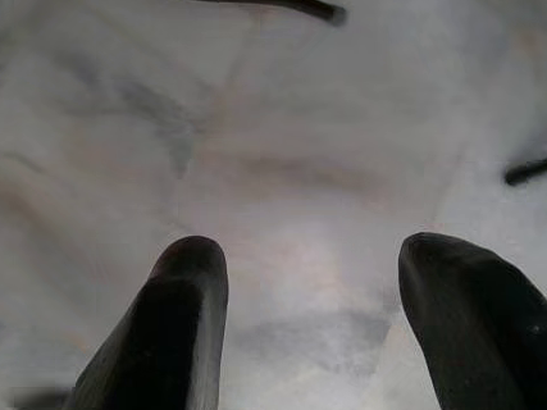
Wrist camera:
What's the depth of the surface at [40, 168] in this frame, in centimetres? It's about 69.7 centimetres away.
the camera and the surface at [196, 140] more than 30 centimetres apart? yes
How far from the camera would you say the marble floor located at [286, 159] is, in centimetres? About 69.4 centimetres.
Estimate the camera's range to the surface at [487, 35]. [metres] It's 0.826 metres away.
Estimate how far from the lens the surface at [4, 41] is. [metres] About 0.789 metres from the camera.
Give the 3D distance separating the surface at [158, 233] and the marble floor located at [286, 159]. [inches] Just about 7.7 inches.
